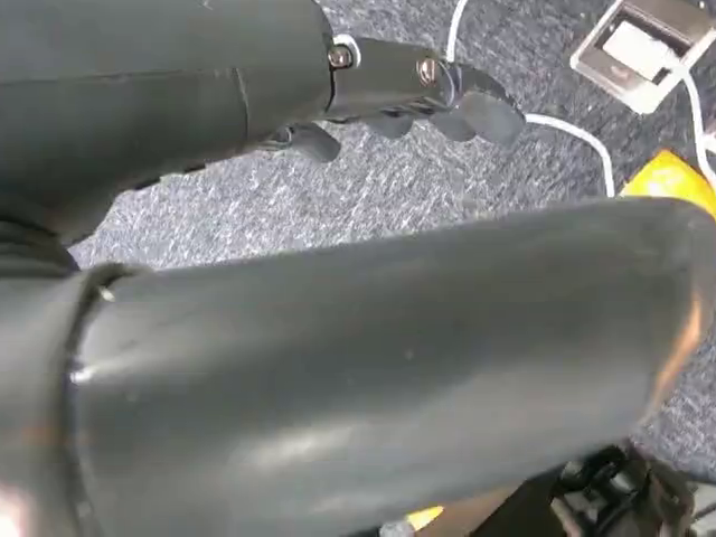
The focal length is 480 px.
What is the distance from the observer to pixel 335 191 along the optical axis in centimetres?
57.2

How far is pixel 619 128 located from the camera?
40.6 cm

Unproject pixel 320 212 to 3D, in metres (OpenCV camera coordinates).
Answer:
(-0.044, -0.068, 0.584)

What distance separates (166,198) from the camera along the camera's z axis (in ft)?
2.35

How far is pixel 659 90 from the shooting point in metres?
0.39

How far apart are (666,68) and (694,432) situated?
12.15 inches

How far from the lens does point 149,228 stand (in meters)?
0.74

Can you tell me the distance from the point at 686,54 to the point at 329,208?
0.39m

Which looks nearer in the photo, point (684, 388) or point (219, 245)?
point (684, 388)

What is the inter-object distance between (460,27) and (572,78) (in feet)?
0.41

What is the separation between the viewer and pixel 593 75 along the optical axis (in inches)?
16.35

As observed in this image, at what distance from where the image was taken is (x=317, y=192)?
0.59 meters

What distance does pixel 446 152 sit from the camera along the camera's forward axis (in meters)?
0.50

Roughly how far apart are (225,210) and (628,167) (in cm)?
49.0

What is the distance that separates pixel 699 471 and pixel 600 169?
26.9cm

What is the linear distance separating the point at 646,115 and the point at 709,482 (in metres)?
0.31

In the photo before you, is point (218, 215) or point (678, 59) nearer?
point (678, 59)

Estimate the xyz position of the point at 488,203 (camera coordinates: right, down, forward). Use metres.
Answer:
(0.132, -0.066, 0.474)

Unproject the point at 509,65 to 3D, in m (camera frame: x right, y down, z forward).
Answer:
(0.147, -0.197, 0.453)

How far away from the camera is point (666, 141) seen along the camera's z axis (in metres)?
0.39
